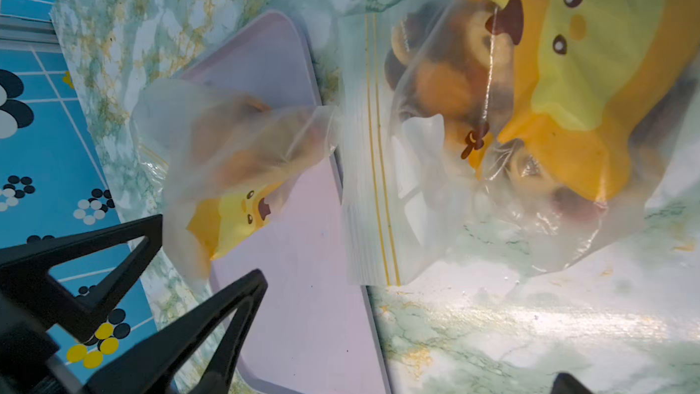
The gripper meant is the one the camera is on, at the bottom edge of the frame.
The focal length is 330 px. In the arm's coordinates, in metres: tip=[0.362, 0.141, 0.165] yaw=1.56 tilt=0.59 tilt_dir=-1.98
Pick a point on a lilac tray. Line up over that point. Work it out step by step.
Lilac tray: at (312, 359)
Going straight down, the gripper lands at: (504, 234)
Offset right in the picture: about -0.189 m
Offset up in the picture: about -0.172 m
Picture right, in the arm's axes = (cos(yaw), sin(yaw)) = (cos(1.56), sin(1.56)) = (0.011, 1.000)
Picture up, in the arm's axes = (-sin(yaw), cos(yaw)) = (-1.000, 0.011)
Move = offset right * picture right + offset up * picture up = -0.189 * (0.011, 1.000) + (-0.172) * (-1.000, 0.011) = (0.170, -0.191) m
Goal = tip + move = (0.362, 0.141) + (0.170, -0.191) = (0.532, -0.050) m
Length of the move = sqrt(0.170^2 + (-0.191)^2) = 0.256 m
Lined up to begin with (within 0.02 m)? 0.256 >= 0.02, so no
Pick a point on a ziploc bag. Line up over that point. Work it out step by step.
Ziploc bag: at (521, 81)
Going straight down, the gripper lands at: (504, 234)
Offset right in the picture: about 0.012 m
Offset up in the picture: about 0.086 m
Picture right, in the arm's axes = (cos(yaw), sin(yaw)) = (cos(1.56), sin(1.56)) = (0.011, 1.000)
Picture up, in the arm's axes = (-sin(yaw), cos(yaw)) = (-1.000, 0.011)
Move = offset right * picture right + offset up * picture up = 0.012 * (0.011, 1.000) + 0.086 * (-1.000, 0.011) = (-0.086, 0.013) m
Goal = tip + move = (0.362, 0.141) + (-0.086, 0.013) = (0.276, 0.154) m
Length of the move = sqrt((-0.086)^2 + 0.013^2) = 0.087 m
Lined up to begin with (within 0.02 m)? 0.087 >= 0.02, so no
